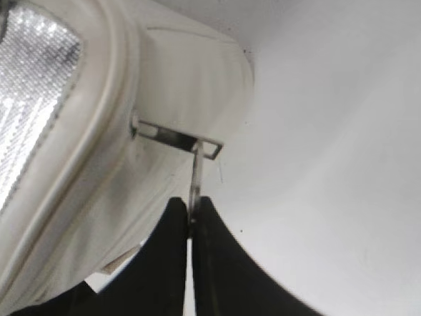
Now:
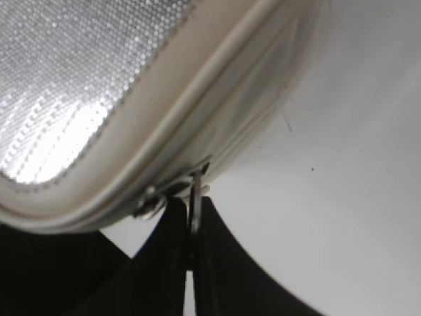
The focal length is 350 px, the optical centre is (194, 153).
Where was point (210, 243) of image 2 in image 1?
on the gripper
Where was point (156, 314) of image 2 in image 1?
on the gripper
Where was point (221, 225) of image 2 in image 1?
on the gripper
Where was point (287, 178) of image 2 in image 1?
hidden
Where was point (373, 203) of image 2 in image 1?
[274, 276]
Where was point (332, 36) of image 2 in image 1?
[237, 123]
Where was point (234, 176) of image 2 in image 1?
hidden
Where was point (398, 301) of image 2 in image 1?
out of view
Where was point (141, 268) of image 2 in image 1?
on the gripper
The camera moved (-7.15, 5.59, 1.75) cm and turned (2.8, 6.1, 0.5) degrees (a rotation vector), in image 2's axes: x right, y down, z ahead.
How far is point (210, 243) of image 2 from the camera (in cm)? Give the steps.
Match in image 1: it moves with the camera, so can't triangulate
Estimated depth: about 8.8 cm
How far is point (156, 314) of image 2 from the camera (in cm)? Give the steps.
Match in image 1: it moves with the camera, so can't triangulate
Estimated depth: about 6.1 cm
